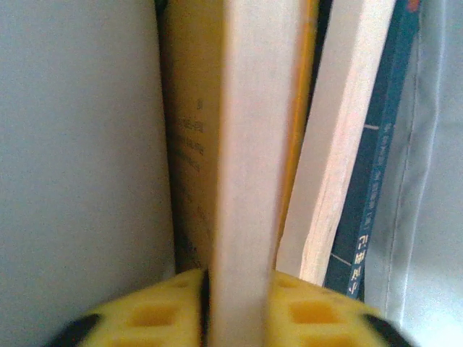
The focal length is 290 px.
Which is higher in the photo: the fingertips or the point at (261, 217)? In the photo, the point at (261, 217) appears higher than the fingertips.
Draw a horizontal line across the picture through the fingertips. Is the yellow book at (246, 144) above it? Yes.
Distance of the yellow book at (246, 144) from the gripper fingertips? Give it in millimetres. About 49 mm straight-line.
